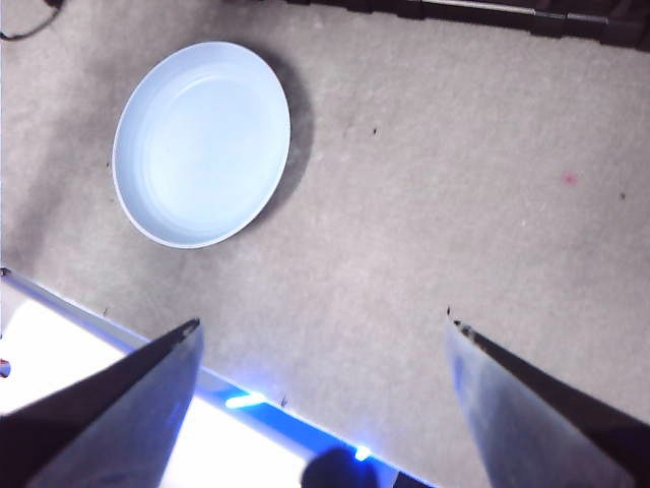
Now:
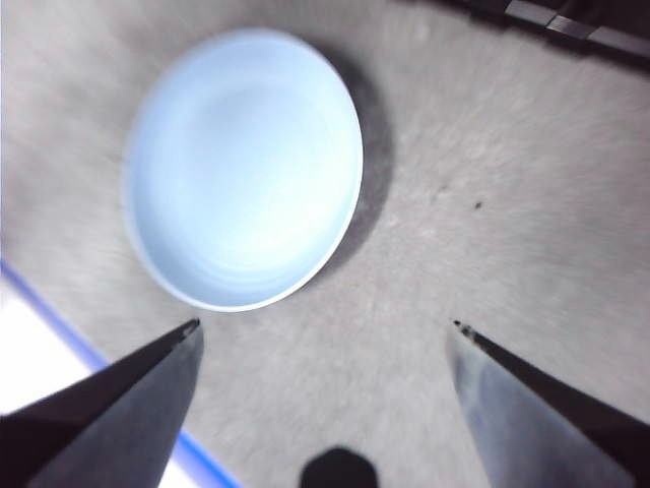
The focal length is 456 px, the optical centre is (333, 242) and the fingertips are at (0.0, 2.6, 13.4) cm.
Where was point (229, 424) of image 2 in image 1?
[223, 338]
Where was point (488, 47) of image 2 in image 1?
[362, 25]
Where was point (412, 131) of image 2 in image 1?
[322, 92]
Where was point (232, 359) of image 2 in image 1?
[218, 289]
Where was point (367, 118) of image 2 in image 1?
[289, 89]
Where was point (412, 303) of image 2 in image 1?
[343, 209]
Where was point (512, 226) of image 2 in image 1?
[398, 138]
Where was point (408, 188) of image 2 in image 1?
[326, 131]
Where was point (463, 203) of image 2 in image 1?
[365, 132]
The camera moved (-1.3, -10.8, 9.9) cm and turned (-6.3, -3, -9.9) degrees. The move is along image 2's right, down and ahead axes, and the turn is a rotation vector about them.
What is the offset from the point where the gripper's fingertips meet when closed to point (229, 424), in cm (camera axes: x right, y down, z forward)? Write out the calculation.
Match in image 1: (223, 338)
Lens distortion: small
With the camera's turn undone = (223, 338) rotated by (6.3, 3, 9.9) degrees = (239, 268)
Parallax in y = 268 − 424 = -156 px
Pixels from centre = 268 − 242 = 26 px
Depth = (focal length × move down − pixels from centre × move ahead) ÷ parallax = (456 × (-10.8) − 26 × 9.9) ÷ (-156) = (-4924.8 − 257.4) ÷ (-156) = -5182.2 ÷ (-156) = 33.2 cm
Right of the camera ≈ -7.5 cm
Down from the camera ≈ 13.1 cm
Offset = (right, down, depth) − fingertips = (-7.5, 13.1, 33.2) − (0.0, 2.6, 13.4) = (-7.5, 10.5, 19.8) cm
Between the fingers? no
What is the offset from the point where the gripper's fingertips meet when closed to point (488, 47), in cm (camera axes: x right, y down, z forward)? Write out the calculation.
Match in image 1: (362, 25)
Lens distortion: small
With the camera's turn undone = (362, 25) rotated by (6.3, 3, 9.9) degrees = (433, -31)
Parallax in y = -31 − 47 = -78 px
Pixels from centre = -31 − 242 = -273 px
Depth = (focal length × move down − pixels from centre × move ahead) ÷ parallax = (456 × (-10.8) − (-273) × 9.9) ÷ (-78) = (-4924.8 − (-2702.7)) ÷ (-78) = -2222.1 ÷ (-78) = 28.5 cm
Right of the camera = (x − centre x) × depth ÷ focal length = (488 − 333) × 28.5 ÷ 456 = 9.7 cm
Down from the camera = (y − centre y) × depth ÷ focal length = (47 − 242) × 28.5 ÷ 456 = -12.2 cm
Offset = (right, down, depth) − fingertips = (9.7, -12.2, 28.5) − (0.0, 2.6, 13.4) = (9.7, -14.8, 15.1) cm
Between the fingers? no
